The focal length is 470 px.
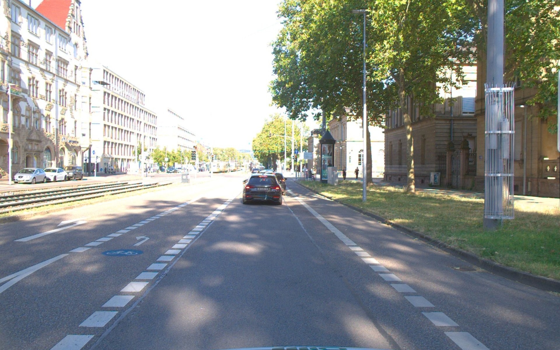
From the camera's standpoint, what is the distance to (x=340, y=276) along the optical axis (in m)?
7.30

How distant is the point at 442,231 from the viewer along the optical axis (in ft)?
37.1

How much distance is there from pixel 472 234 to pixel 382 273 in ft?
12.5

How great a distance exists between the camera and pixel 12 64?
49767 mm

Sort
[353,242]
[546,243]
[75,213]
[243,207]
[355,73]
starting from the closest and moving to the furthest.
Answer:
[546,243]
[353,242]
[75,213]
[243,207]
[355,73]

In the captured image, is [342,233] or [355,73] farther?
[355,73]

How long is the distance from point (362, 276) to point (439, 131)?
109 ft

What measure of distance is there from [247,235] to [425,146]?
32.8m

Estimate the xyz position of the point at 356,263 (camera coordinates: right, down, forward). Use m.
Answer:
(1.25, 1.53, 8.24)

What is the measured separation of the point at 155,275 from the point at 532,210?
12871 mm

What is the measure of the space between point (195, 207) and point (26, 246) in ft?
34.5

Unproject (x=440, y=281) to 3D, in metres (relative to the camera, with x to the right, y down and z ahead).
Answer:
(2.32, 1.55, 6.99)

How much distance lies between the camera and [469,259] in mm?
8836

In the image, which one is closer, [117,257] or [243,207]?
[117,257]

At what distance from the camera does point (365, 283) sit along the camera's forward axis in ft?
22.2

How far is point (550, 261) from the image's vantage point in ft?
24.5

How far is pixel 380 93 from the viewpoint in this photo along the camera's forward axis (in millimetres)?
34192

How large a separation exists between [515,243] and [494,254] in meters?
0.98

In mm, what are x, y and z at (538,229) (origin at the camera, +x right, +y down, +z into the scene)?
(5977, 1282, 11067)

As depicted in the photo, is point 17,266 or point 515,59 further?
point 515,59

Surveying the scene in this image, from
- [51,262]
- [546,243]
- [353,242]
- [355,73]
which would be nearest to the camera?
[51,262]

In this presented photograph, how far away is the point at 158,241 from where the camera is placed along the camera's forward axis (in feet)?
34.1

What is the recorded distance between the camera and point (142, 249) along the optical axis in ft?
30.2
